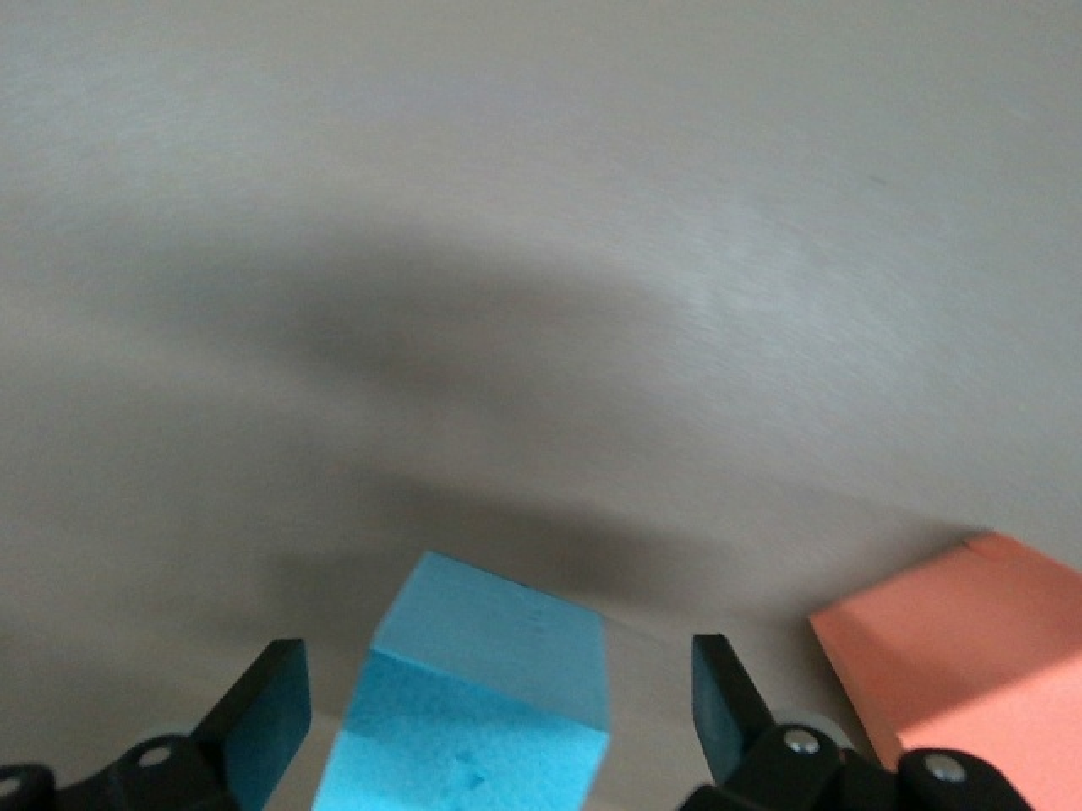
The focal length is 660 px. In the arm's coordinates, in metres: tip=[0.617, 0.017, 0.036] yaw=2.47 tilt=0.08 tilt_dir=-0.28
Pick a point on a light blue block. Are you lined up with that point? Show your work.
Light blue block: at (482, 703)
Going straight down, the gripper lands at: (501, 646)
Error right in the image ~ -0.001 m
Error up in the image ~ -0.002 m
Image right, in the arm's axes = (cos(yaw), sin(yaw)) = (cos(2.47), sin(2.47)) = (-0.783, 0.622)
Image up, in the arm's axes = (-sin(yaw), cos(yaw)) = (-0.622, -0.783)
Move = error right * image right + error up * image up = -0.001 * (-0.783, 0.622) + (-0.002) * (-0.622, -0.783) = (0.002, 0.001) m
New position = tip + move = (0.617, 0.017) + (0.002, 0.001) = (0.619, 0.018) m
Length of the move = sqrt(0.002**2 + 0.001**2) = 0.002 m
Lined up (within 0.02 m)? 0.002 < 0.02, so yes
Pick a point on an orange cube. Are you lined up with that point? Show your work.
Orange cube: at (964, 653)
Going straight down, the gripper lands at: (501, 646)
Error right in the image ~ 0.112 m
Error up in the image ~ 0.000 m
Image right, in the arm's axes = (cos(yaw), sin(yaw)) = (cos(2.47), sin(2.47)) = (-0.783, 0.622)
Image up, in the arm's axes = (-sin(yaw), cos(yaw)) = (-0.622, -0.783)
Move = error right * image right + error up * image up = 0.112 * (-0.783, 0.622) + 0.000 * (-0.622, -0.783) = (-0.088, 0.070) m
New position = tip + move = (0.617, 0.017) + (-0.088, 0.070) = (0.529, 0.087) m
Length of the move = sqrt((-0.088)**2 + 0.070**2) = 0.112 m
Lined up (within 0.02 m)? 0.112 >= 0.02, so no
